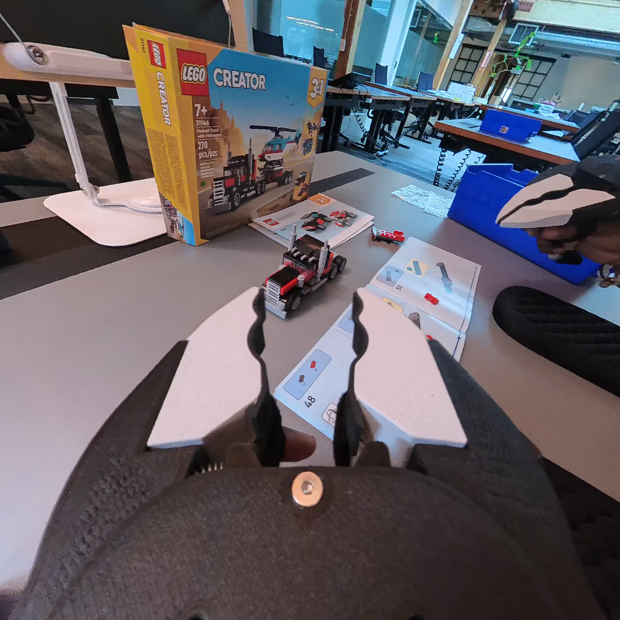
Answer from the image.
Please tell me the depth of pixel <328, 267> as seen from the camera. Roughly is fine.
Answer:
29 cm
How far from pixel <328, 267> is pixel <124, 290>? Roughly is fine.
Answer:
21 cm
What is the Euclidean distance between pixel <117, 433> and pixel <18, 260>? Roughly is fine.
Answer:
33 cm
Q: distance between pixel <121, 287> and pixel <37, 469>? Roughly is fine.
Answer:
16 cm
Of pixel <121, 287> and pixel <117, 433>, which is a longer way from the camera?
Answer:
pixel <121, 287>
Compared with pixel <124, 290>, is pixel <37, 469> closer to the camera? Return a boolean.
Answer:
true
